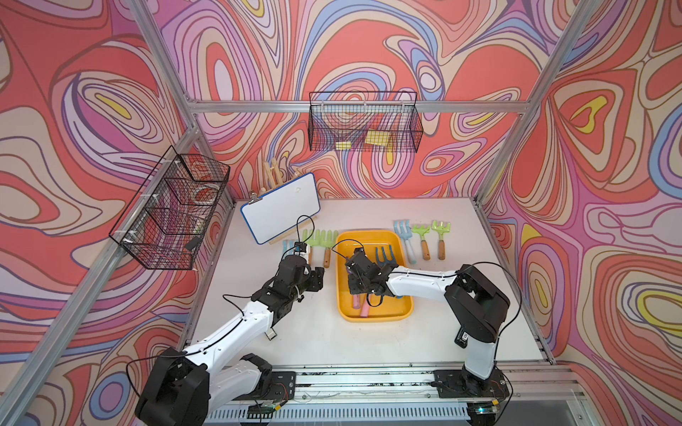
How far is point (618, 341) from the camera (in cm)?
63.4
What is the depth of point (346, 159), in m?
1.114
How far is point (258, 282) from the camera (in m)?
0.652
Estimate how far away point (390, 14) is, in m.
0.744
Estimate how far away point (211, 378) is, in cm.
43.3
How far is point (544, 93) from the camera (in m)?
0.860
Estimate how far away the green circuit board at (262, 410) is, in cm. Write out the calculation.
True size: about 8.7 cm
Endpoints: (247, 413), (276, 407)
Apparent size = sqrt((276 - 247)^2 + (413 - 407)^2) = 30 px
Focal length: about 260 px
Depth = focal length * true size / apparent size = 260 * 8.7 / 30 = 75.4 cm
